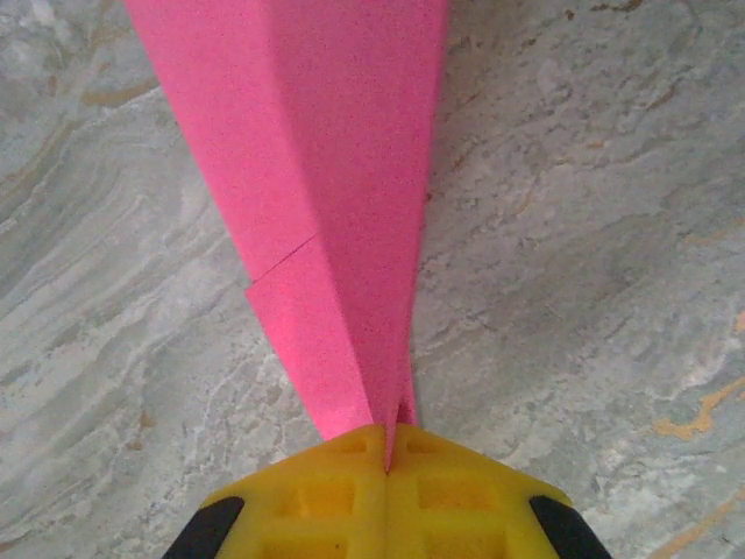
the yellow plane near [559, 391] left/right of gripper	Not in frame
pixel of the magenta-pink folded paper plane	[339, 175]
